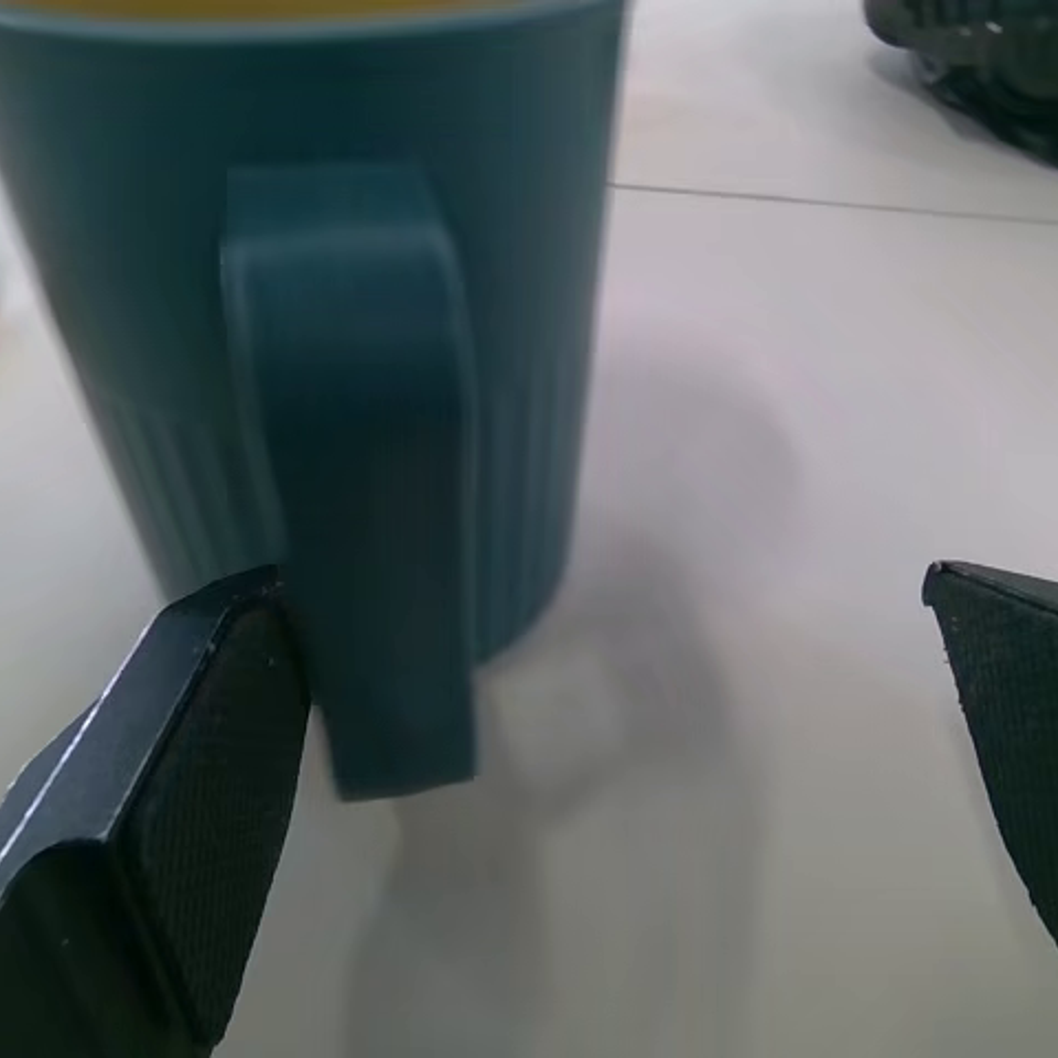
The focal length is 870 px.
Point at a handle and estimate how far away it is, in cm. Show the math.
Pixel: (366, 488)
Edges: (279, 488), (471, 460)
Span in the image = √((471 − 279)² + (488 − 460)²) = 194 px
Physical span ≈ 1.6 cm
Depth = focal length × physical span / span in the image = 870 × 1.6 / 194 = 7.2 cm
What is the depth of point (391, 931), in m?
0.098
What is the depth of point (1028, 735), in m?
0.080
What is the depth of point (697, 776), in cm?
11.5
